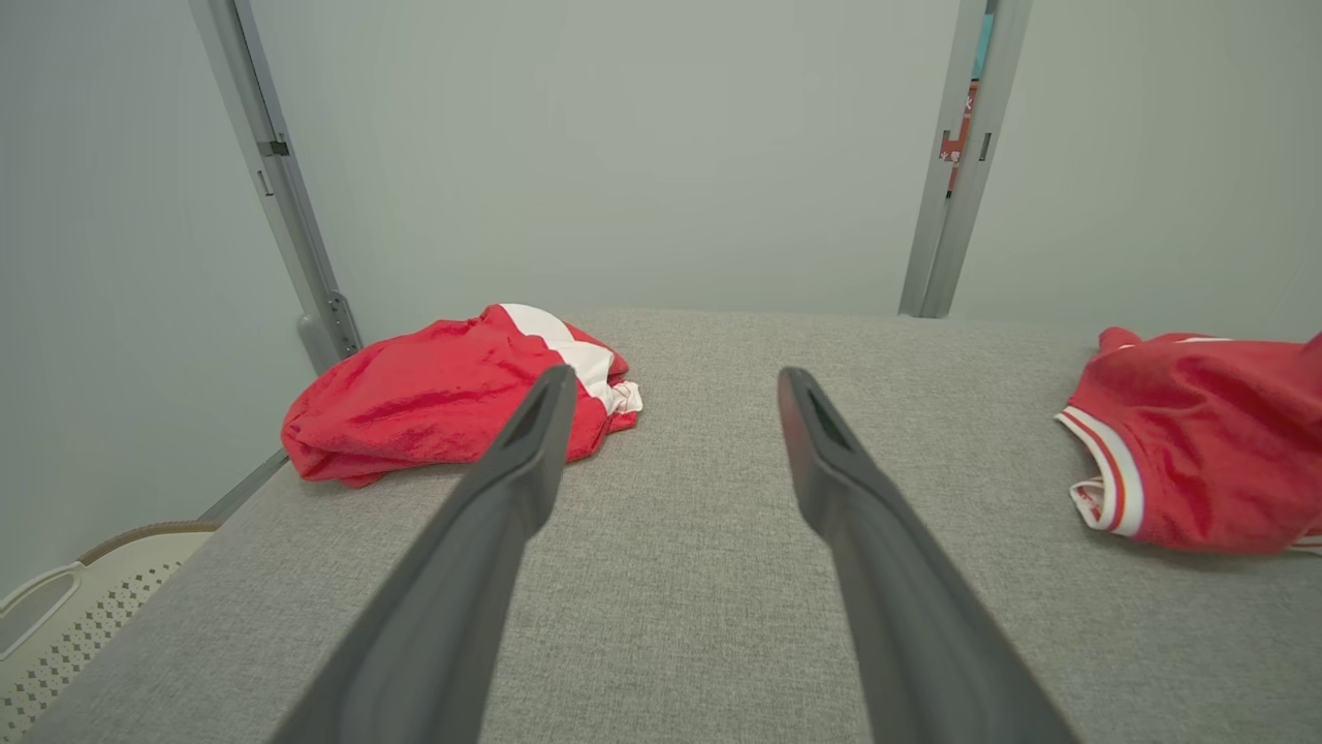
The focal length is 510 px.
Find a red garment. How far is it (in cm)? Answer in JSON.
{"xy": [410, 406], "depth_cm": 29.8}
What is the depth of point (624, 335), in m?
0.445
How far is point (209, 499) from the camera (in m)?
0.650
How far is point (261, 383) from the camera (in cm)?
71.6
